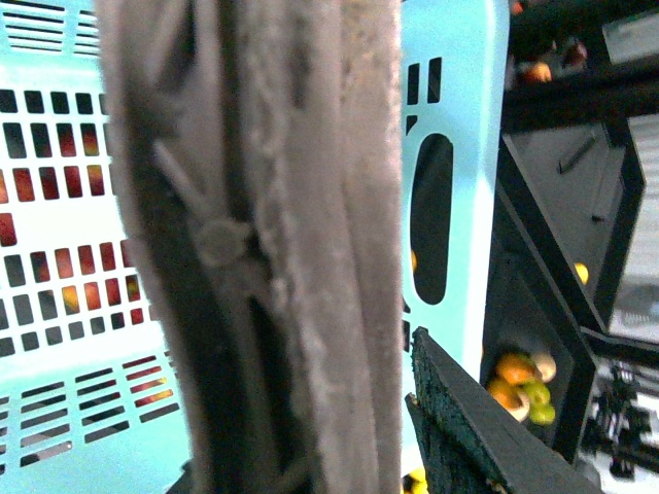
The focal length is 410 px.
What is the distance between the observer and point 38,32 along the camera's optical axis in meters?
0.221

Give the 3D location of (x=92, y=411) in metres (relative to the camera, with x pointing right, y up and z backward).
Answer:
(-0.152, -0.102, -0.261)

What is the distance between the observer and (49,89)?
0.261 metres

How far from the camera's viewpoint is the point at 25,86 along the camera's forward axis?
25.3cm

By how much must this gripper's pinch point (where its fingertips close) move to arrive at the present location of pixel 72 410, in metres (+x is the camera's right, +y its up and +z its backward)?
(-0.173, -0.080, -0.159)

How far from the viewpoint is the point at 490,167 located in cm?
23.2

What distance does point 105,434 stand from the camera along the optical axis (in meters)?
0.247

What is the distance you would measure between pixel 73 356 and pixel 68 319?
0.092 ft

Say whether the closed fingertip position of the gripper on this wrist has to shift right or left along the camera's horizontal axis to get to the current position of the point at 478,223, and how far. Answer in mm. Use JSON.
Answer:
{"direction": "right", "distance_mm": 79}

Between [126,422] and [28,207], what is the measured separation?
0.152 meters

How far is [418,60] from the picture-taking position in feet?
0.778

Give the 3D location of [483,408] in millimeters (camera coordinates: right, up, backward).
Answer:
(28, -28, -73)

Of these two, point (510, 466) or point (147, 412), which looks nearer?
point (510, 466)

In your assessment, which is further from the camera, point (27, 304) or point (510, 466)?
point (27, 304)

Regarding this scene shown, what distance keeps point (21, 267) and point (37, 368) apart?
0.073 meters

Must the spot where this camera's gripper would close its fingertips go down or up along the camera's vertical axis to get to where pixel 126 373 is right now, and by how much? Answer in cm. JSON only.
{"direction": "down", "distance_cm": 6.7}

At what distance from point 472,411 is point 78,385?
0.296 metres

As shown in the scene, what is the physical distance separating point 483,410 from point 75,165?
299 mm

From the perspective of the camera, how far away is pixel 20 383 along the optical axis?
0.274 metres

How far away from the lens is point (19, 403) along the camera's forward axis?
0.260 metres

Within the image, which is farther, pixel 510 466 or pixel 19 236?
pixel 19 236

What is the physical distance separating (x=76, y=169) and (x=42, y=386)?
0.491 ft

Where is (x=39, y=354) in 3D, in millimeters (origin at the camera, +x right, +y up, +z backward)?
(-201, -71, -282)

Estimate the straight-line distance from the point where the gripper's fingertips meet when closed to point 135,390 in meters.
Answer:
0.248

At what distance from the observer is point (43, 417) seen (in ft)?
0.830
